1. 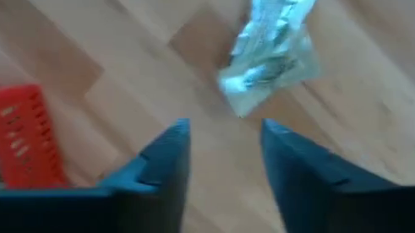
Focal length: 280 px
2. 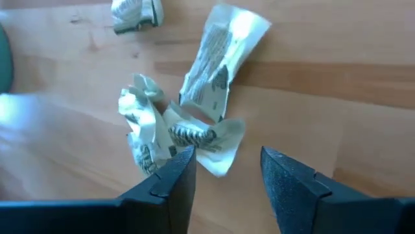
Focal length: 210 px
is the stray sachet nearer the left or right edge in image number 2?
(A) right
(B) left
B
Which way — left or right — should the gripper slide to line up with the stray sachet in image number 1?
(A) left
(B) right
B
